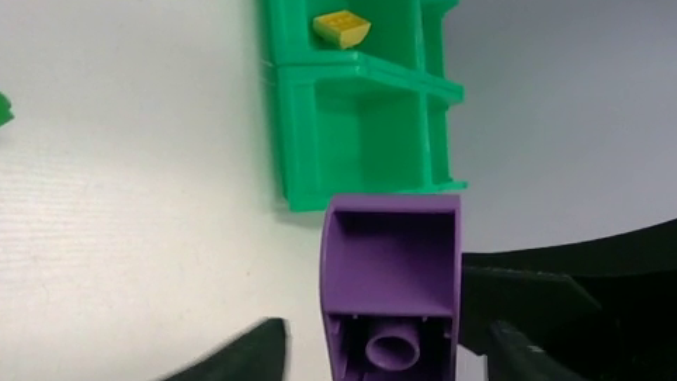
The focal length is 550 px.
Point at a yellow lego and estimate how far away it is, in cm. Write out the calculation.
Pixel: (344, 28)
Edge pixels: (319, 17), (363, 39)
Size in pixels = sqrt((363 - 319)^2 + (39 - 17)^2) = 49 px
Real size: about 4.8 cm
Depth = focal length * real size / size in pixels = 550 * 4.8 / 49 = 53.9 cm
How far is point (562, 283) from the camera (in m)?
0.167
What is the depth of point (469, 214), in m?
0.819
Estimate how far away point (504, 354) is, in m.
0.119
